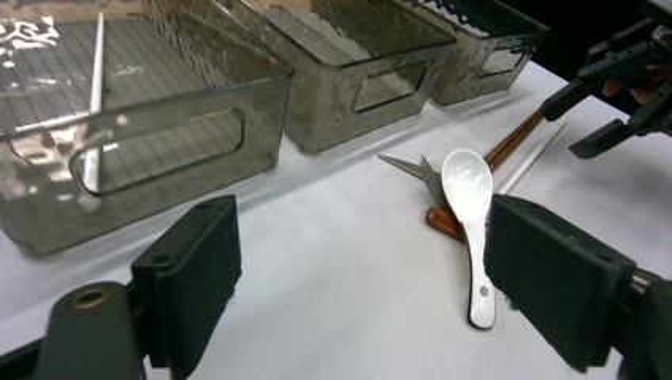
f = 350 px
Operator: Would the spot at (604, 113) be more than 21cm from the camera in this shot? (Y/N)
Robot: Y.
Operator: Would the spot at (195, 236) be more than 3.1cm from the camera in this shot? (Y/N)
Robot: Y.
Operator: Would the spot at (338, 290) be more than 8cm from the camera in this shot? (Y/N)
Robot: Y.
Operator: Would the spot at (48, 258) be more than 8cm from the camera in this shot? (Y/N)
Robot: Y.
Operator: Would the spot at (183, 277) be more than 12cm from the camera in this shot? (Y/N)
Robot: N.
